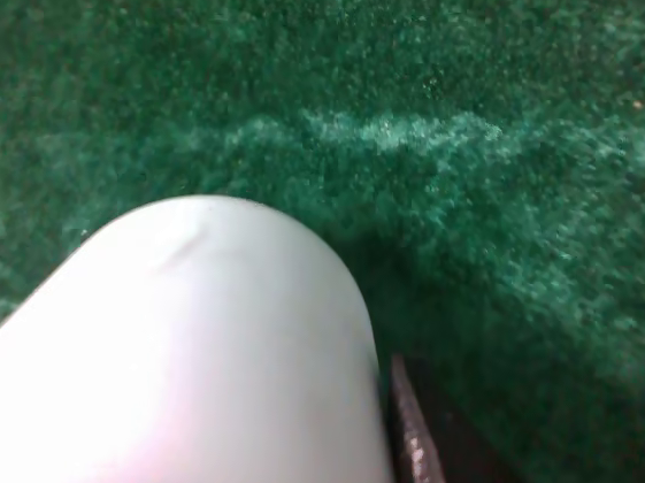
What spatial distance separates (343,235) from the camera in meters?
0.210

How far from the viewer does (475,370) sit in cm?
22.2

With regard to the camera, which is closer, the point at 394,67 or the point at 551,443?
the point at 394,67

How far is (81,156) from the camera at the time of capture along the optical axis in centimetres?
21.4

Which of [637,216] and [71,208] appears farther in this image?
[71,208]

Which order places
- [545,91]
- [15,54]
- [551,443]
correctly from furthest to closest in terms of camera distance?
[551,443] → [15,54] → [545,91]

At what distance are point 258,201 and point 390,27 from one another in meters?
0.064

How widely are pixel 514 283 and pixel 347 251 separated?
5.1 centimetres

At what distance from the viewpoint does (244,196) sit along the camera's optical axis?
0.210 meters

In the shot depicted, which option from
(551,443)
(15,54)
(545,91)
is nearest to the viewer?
(545,91)

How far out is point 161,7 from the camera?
19.2cm

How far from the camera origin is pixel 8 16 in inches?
7.88

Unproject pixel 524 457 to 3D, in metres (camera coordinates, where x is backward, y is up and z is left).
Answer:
(-0.232, -0.071, -0.067)

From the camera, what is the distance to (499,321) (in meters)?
0.214

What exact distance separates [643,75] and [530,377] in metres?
0.096

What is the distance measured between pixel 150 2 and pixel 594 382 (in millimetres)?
172

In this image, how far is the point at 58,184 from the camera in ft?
0.719

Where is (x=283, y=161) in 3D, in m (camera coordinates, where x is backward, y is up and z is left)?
(-0.204, 0.023, 0.011)

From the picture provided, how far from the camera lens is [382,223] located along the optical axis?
0.679 ft

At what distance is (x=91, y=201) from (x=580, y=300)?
151mm

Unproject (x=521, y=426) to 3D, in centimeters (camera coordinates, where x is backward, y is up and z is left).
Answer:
(-22.8, -6.0, -6.4)

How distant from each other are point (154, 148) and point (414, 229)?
0.264 ft

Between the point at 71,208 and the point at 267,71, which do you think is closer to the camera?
the point at 267,71
